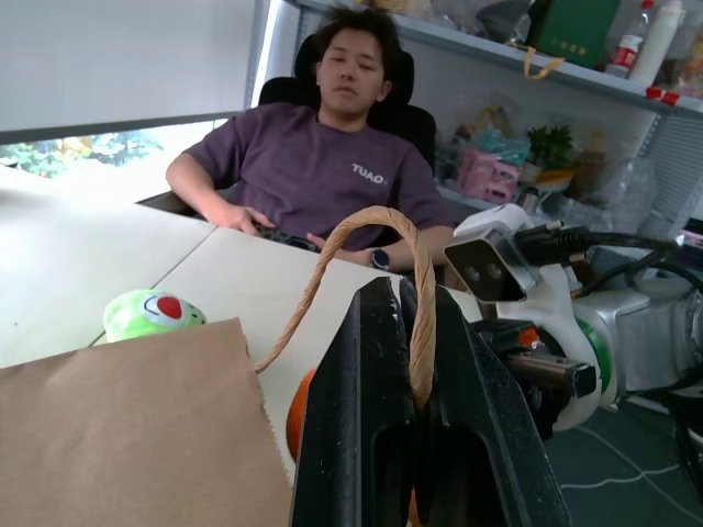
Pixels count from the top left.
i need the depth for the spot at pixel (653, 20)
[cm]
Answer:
125.1cm
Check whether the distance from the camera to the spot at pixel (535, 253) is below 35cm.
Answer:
yes
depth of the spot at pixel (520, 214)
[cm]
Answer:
23.7cm
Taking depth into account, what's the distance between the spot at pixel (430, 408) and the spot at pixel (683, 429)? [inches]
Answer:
12.2in
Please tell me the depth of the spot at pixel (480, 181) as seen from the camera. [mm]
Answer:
1430mm
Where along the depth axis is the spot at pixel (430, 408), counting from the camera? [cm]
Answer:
6.1cm
